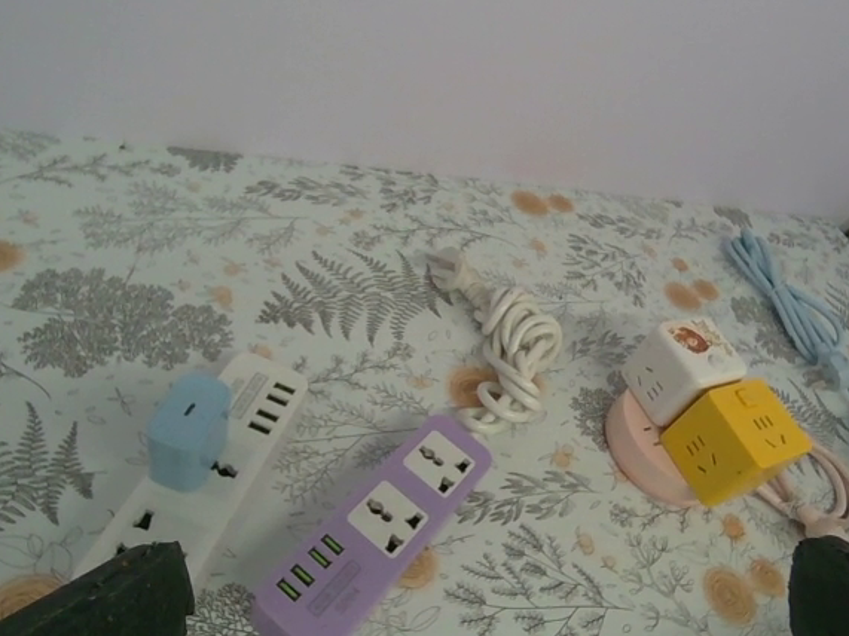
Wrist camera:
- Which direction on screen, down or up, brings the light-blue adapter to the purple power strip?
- Down
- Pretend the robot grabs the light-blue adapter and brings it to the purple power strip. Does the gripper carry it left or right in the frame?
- Right
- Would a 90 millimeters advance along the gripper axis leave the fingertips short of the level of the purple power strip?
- Yes
